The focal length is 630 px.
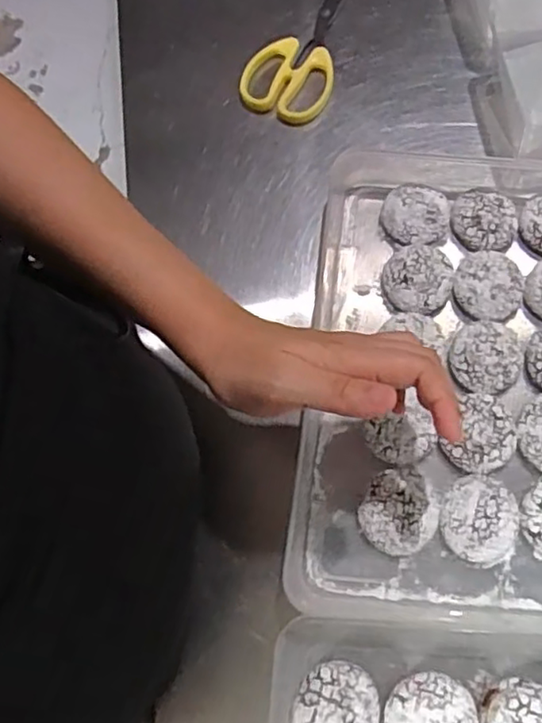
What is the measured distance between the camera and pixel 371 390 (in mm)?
287

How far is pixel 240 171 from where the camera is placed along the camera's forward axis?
49.8 cm

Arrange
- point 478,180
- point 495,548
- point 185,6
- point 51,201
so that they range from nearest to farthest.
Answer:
point 51,201 → point 495,548 → point 478,180 → point 185,6

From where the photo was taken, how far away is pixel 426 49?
481 millimetres

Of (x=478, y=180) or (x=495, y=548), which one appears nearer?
(x=495, y=548)

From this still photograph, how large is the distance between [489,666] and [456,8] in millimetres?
503

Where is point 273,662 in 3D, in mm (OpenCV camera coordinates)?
(6, 178, 403)

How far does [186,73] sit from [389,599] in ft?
1.40

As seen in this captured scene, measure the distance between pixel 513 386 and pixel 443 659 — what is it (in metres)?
0.17

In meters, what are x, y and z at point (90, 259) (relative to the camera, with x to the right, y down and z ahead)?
(-0.085, -0.052, 0.325)

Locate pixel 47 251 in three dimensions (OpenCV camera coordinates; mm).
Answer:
(-106, -55, 329)

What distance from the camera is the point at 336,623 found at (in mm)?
398

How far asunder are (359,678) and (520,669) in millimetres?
98

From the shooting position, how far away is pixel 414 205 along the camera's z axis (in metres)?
0.43

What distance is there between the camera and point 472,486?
38.6 cm

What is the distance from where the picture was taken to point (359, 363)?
0.30 m

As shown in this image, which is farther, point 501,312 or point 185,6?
point 185,6

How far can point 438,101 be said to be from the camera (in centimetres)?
47.1

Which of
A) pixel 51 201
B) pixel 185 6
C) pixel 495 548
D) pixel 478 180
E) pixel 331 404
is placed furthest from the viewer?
pixel 185 6

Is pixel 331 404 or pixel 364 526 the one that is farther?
pixel 364 526

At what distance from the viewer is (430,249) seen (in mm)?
426

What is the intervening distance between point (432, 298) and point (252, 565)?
206 millimetres

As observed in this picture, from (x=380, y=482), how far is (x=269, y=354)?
0.14 metres
